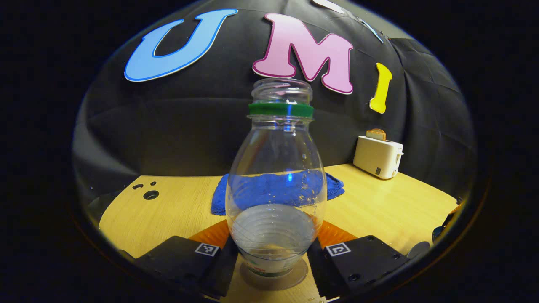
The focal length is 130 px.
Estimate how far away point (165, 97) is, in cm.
25.8
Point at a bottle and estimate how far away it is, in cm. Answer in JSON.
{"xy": [276, 196], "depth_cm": 7.3}
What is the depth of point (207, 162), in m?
0.387
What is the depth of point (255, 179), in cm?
7.4
